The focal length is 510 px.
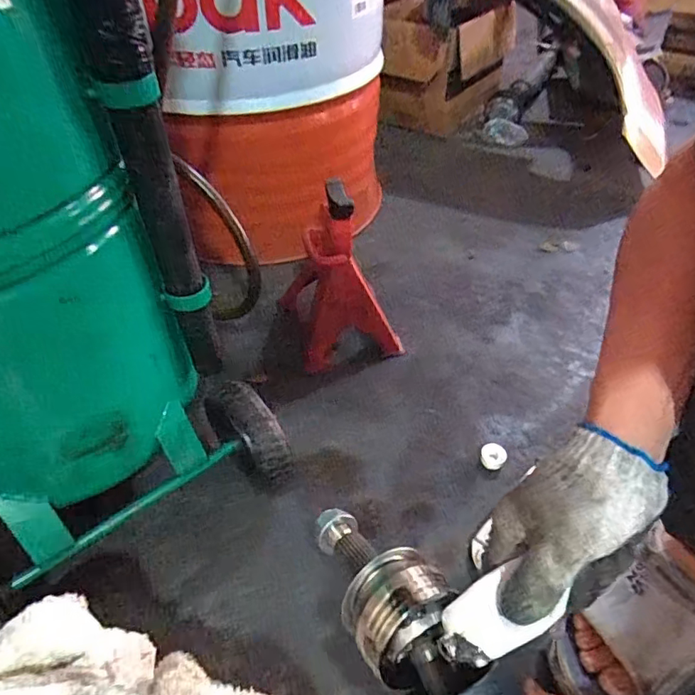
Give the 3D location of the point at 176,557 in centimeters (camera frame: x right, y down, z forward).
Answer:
(-21.1, 25.9, 63.6)

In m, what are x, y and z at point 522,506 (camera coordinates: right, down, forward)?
(0.116, 0.105, 0.341)

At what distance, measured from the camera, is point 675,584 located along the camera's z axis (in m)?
0.496

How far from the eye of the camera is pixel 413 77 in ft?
4.418

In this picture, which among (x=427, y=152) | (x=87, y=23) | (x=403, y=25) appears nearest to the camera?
(x=87, y=23)

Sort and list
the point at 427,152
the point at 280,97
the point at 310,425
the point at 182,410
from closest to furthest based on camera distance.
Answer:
1. the point at 182,410
2. the point at 310,425
3. the point at 280,97
4. the point at 427,152

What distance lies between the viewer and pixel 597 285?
991 mm

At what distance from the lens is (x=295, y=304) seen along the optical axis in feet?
3.165

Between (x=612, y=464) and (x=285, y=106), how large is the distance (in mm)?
789

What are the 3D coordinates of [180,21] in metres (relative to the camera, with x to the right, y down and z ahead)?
(-0.231, -0.449, 0.709)

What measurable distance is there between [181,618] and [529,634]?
1.409ft

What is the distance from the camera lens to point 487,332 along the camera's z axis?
919mm

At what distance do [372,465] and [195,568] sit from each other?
265mm

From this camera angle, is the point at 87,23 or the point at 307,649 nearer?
the point at 87,23

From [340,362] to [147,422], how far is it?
35.3 centimetres

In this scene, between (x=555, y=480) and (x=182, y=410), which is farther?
(x=182, y=410)

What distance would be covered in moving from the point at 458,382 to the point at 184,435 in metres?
0.440

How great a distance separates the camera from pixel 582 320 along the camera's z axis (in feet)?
3.049

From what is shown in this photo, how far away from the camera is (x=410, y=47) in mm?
1328

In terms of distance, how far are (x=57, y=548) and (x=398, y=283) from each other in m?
0.706

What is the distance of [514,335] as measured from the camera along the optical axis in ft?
3.016

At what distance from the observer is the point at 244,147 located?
89.8cm

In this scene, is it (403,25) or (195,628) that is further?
(403,25)
